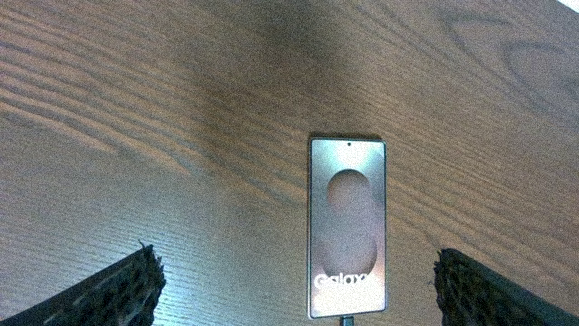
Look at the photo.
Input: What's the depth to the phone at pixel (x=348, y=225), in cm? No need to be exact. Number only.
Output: 28
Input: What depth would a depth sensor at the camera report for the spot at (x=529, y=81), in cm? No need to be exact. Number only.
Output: 36
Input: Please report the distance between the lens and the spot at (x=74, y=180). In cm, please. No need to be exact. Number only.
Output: 22
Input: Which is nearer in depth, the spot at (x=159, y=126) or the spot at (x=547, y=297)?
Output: spot at (x=159, y=126)
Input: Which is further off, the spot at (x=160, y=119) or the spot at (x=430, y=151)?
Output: spot at (x=430, y=151)
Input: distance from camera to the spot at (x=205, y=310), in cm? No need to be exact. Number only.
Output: 24
